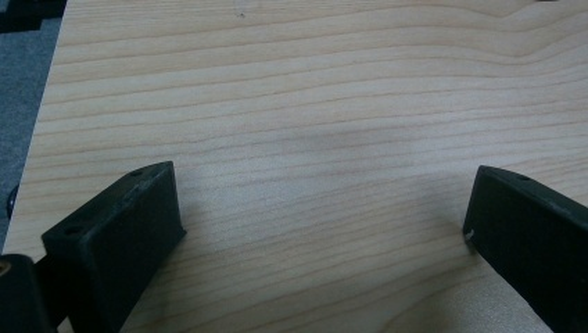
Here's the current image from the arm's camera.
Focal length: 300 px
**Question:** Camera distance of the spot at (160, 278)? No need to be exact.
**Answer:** Around 0.09 m

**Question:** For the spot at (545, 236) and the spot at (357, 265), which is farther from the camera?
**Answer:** The spot at (357, 265)

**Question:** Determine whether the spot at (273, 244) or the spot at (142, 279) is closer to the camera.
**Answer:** The spot at (142, 279)

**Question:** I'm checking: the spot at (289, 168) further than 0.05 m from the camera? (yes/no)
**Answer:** Yes

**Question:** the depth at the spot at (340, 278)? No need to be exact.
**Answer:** Around 0.09 m

